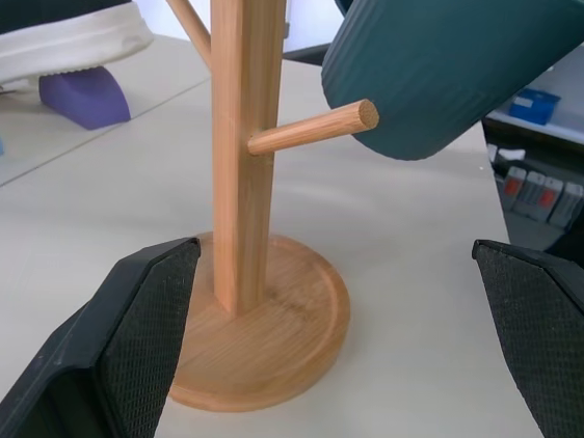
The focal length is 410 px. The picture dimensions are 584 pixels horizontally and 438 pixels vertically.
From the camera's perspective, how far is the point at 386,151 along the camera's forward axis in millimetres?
185

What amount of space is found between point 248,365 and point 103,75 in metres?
0.35

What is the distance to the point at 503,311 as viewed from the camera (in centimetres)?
8.8

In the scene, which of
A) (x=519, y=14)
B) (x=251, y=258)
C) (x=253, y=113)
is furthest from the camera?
(x=251, y=258)

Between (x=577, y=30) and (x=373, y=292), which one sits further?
(x=373, y=292)

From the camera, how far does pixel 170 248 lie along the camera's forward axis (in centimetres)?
8.8

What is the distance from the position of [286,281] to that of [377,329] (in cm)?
6.1

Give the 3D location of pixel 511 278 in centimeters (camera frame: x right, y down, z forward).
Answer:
(4.6, 1.3, 8.5)

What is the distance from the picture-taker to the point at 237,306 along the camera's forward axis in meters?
0.22

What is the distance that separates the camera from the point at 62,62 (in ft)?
1.22

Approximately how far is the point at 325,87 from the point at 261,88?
3.8cm

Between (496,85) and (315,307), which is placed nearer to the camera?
(496,85)

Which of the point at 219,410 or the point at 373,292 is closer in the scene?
the point at 219,410

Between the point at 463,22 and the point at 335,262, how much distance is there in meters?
0.18

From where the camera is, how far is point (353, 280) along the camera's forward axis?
10.63 inches

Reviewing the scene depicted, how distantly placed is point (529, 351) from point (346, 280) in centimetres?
19.2

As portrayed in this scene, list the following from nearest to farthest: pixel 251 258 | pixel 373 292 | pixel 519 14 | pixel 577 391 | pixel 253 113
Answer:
pixel 577 391 < pixel 519 14 < pixel 253 113 < pixel 251 258 < pixel 373 292

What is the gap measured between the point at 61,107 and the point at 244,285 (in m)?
0.34

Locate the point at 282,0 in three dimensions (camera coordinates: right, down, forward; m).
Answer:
(-0.004, -0.079, 0.147)

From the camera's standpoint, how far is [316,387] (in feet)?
0.67

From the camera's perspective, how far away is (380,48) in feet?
0.49

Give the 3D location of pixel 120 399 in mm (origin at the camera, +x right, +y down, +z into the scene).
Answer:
(-26, 27, 63)

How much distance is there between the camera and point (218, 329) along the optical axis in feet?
0.71
